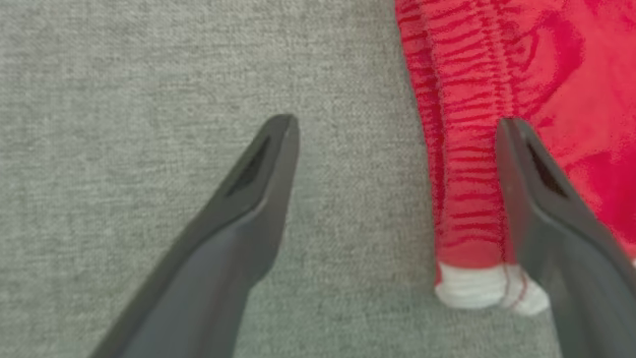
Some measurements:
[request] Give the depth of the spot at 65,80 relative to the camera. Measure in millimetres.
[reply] 122mm
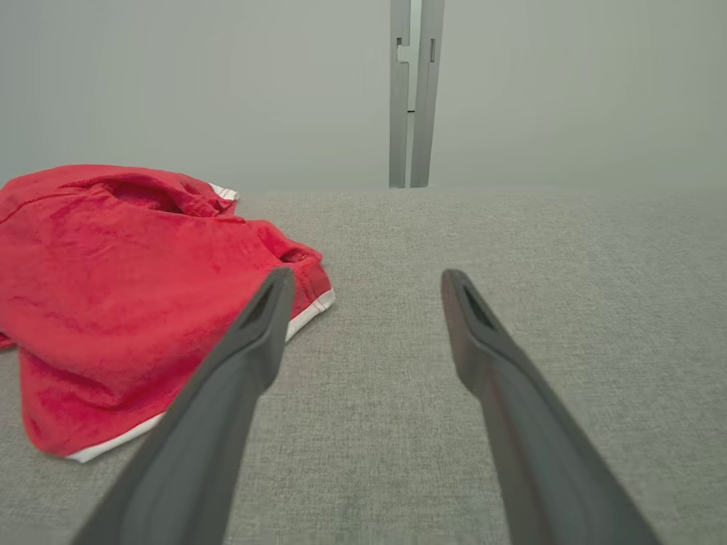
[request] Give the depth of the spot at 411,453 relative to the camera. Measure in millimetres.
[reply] 181mm
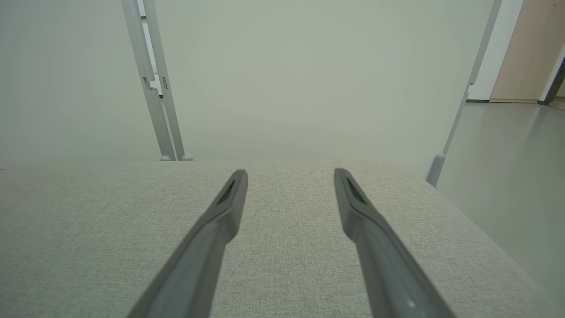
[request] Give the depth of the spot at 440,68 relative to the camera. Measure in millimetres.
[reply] 683mm
